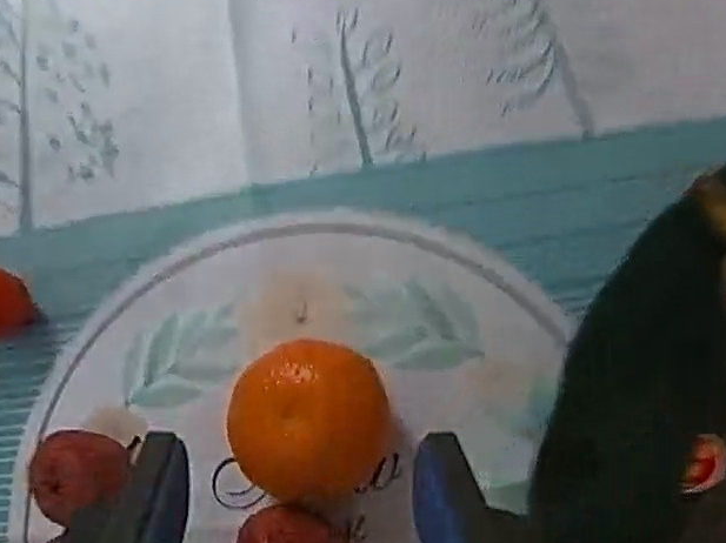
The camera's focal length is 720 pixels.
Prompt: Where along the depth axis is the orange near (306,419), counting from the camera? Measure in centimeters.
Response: Around 18.1 centimeters.

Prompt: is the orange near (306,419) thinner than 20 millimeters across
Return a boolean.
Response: False

